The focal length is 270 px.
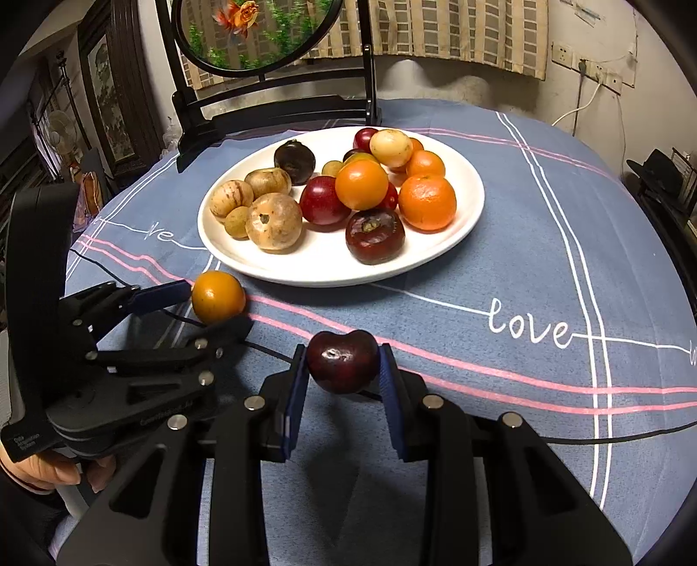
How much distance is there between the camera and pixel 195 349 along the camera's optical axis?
0.12 m

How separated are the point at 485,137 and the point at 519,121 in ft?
0.50

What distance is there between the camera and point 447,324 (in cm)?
15.3

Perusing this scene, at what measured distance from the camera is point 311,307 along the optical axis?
6.85 inches

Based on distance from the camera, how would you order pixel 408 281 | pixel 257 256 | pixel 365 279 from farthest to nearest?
pixel 257 256 > pixel 408 281 > pixel 365 279

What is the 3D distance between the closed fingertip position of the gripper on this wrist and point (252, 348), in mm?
68

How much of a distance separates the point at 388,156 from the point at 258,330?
0.17 m

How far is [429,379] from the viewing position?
0.440ft

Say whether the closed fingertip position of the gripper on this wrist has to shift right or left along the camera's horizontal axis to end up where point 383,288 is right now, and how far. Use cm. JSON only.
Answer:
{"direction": "right", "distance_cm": 2.4}

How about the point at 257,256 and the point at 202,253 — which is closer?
the point at 257,256

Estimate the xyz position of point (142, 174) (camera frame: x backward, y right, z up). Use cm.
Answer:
(-112.0, -117.1, 63.6)

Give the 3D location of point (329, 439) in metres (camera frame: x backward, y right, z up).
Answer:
(-0.121, -0.008, -0.080)

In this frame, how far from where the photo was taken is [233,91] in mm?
332

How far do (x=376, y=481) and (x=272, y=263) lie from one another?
0.524 ft

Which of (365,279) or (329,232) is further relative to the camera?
(329,232)

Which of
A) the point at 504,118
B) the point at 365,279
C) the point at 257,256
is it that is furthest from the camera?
the point at 504,118

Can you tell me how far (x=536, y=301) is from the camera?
149 mm

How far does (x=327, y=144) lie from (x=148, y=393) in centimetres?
31.1

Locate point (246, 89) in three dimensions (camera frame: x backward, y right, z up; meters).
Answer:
(-0.328, -0.161, 0.317)

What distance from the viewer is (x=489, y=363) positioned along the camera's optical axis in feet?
0.43

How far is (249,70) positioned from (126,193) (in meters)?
0.31

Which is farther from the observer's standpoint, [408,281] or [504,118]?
[504,118]

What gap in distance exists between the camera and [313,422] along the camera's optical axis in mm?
128

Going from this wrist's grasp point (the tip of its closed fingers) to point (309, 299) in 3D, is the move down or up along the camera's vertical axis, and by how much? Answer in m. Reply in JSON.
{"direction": "up", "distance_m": 0.027}

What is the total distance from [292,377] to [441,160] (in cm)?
22.0

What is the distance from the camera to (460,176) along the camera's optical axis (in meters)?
0.22

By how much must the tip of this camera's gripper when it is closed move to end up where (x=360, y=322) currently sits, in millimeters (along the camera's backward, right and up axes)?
(-34, 8, 13)
